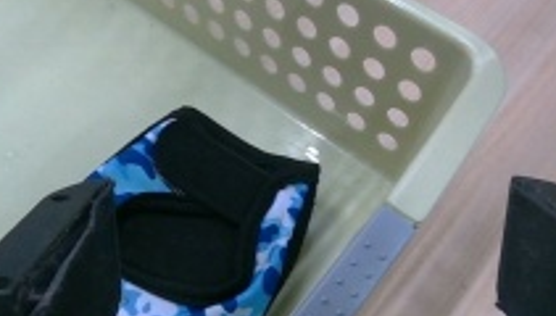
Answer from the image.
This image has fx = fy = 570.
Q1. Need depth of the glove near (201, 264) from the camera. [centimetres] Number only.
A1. 19.5

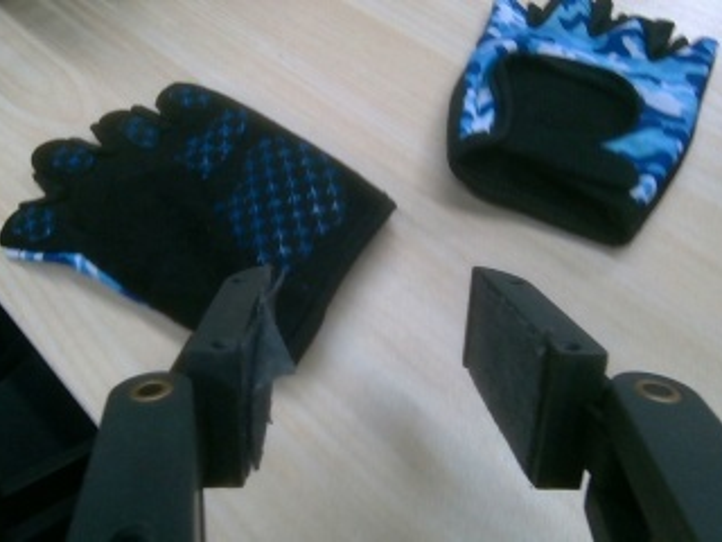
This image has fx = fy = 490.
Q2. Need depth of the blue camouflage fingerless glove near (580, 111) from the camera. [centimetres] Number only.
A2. 18.5

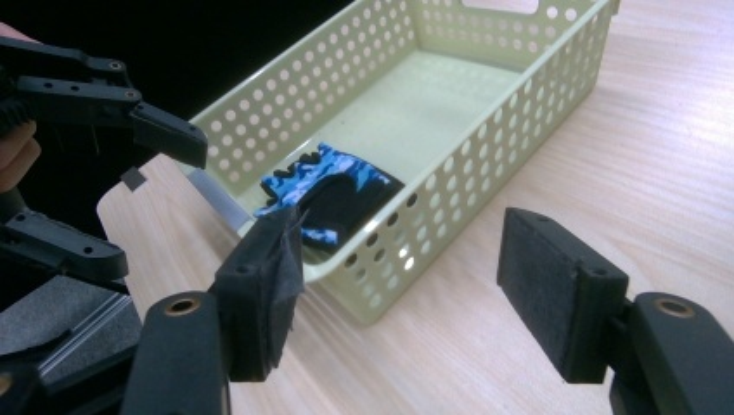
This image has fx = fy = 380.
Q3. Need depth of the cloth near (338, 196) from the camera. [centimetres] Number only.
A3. 28.6

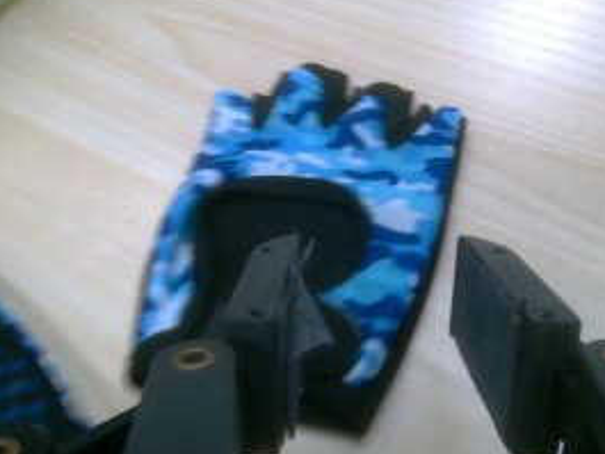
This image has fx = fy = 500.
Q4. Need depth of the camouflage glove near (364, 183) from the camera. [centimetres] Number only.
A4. 15.6

